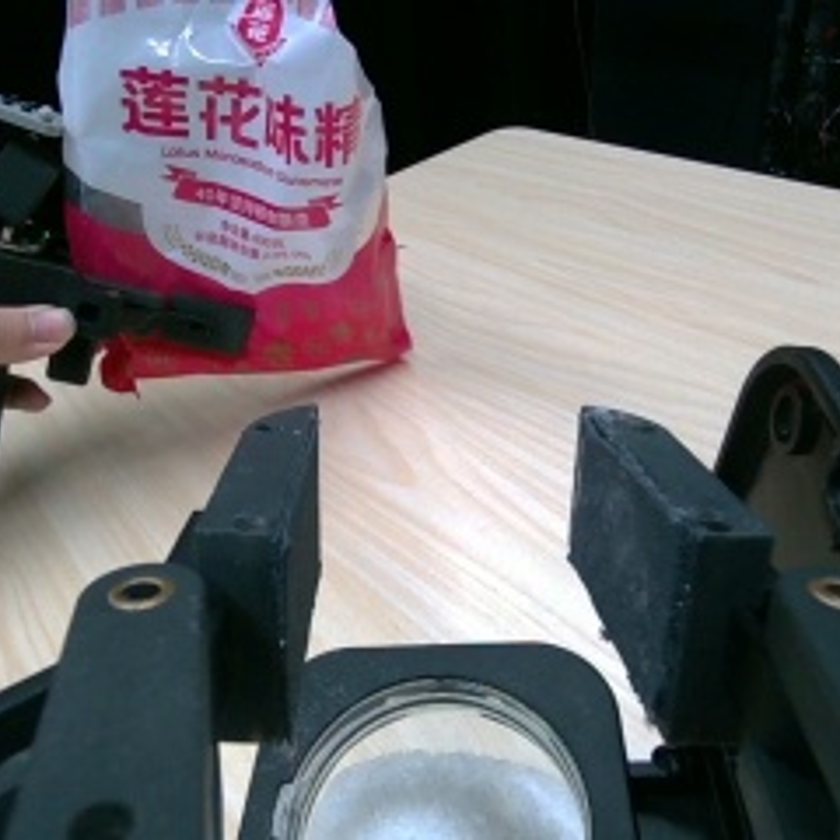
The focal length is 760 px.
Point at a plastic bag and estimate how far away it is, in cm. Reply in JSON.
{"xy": [218, 96], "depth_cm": 28.1}
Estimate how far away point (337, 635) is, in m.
0.276
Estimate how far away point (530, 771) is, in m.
0.150
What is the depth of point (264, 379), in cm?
41.8
